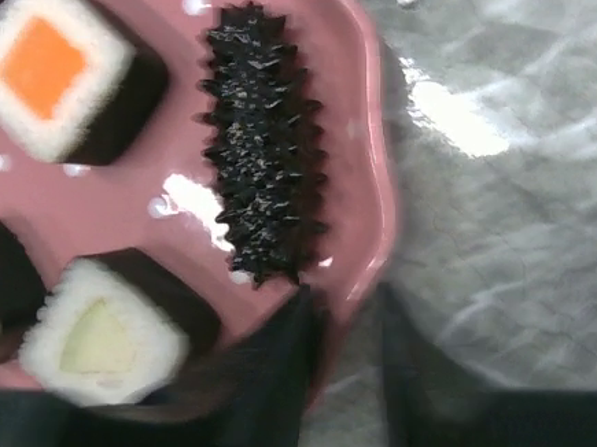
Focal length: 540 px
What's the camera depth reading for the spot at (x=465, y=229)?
Approx. 0.146 metres
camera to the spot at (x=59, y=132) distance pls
Approx. 0.151 metres
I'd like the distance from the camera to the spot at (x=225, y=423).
Approx. 0.062 metres
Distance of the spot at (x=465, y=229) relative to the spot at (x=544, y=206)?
Approx. 0.022 metres
